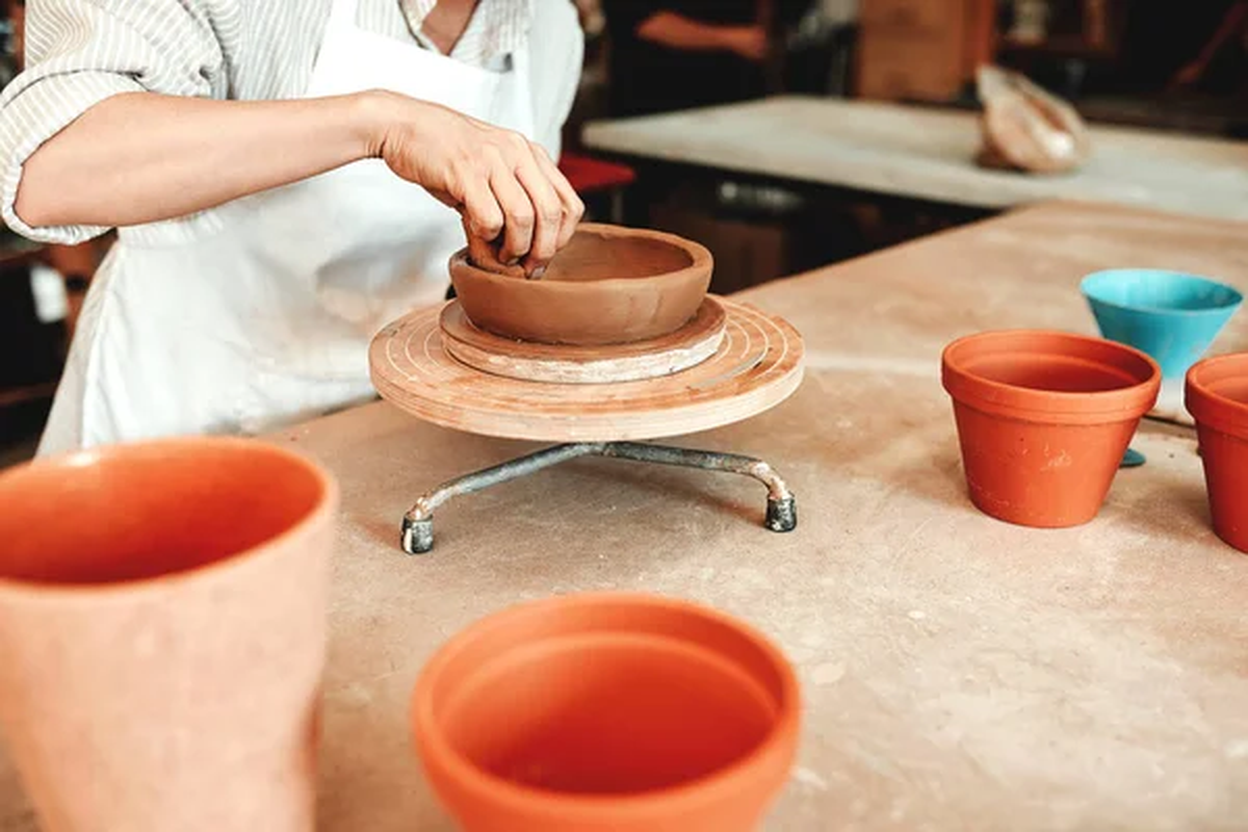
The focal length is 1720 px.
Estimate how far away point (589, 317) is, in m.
0.988
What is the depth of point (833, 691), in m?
0.872
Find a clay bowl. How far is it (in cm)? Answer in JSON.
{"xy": [591, 290], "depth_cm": 98.0}
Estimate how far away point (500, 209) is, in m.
1.036
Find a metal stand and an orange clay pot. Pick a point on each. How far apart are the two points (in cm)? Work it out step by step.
Metal stand: at (604, 450), depth ≈ 107.5 cm
Orange clay pot: at (1045, 421), depth ≈ 97.8 cm
Gap across the image ≈ 25.3 cm
Depth gap = 107.5 − 97.8 = 9.7 cm
Straight-line distance = √(gap across the image² + depth gap²) = √(25.3² + 9.7²) = 27.1 cm
